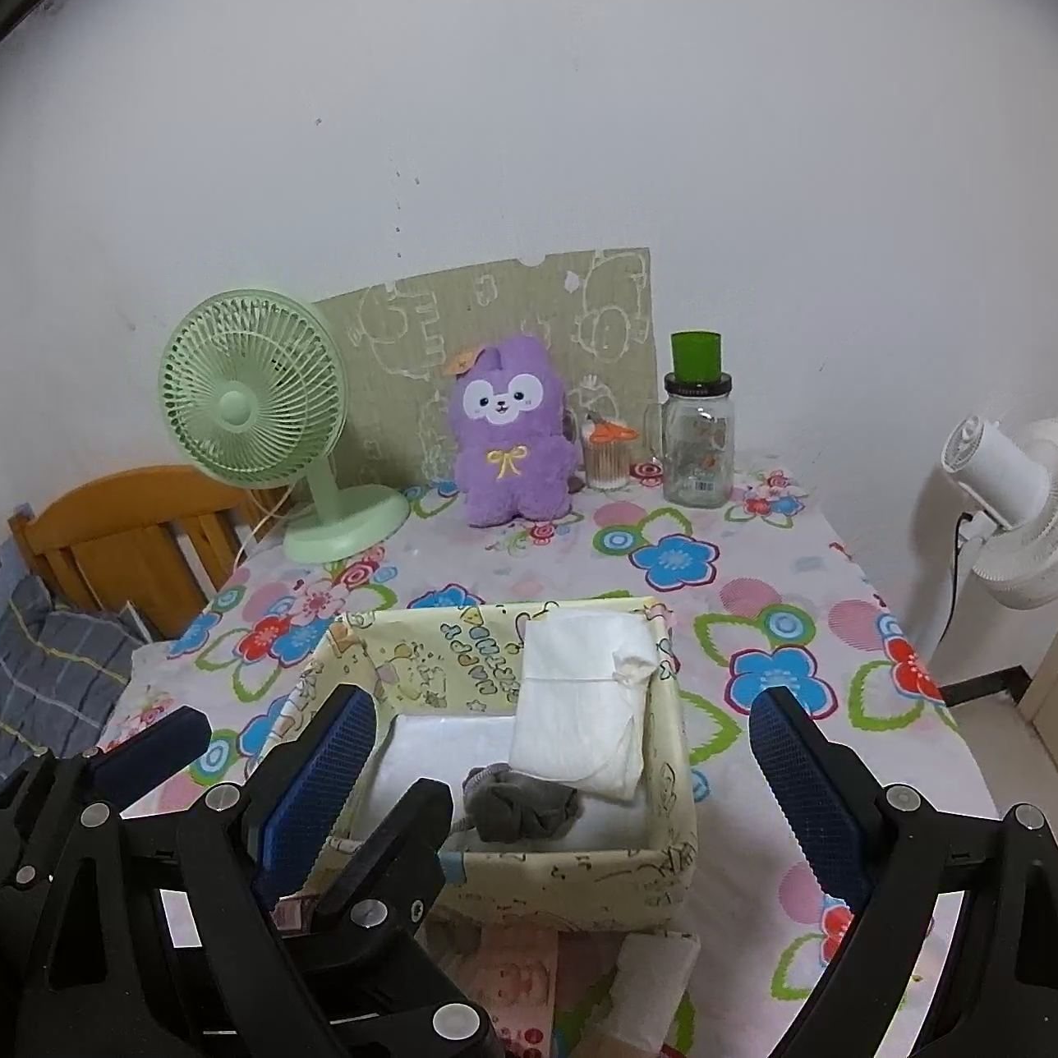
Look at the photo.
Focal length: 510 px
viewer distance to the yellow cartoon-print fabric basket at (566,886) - 16 centimeters
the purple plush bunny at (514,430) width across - 13 centimeters
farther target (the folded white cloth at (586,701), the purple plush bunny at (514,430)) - the purple plush bunny
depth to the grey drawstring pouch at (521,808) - 22 centimeters
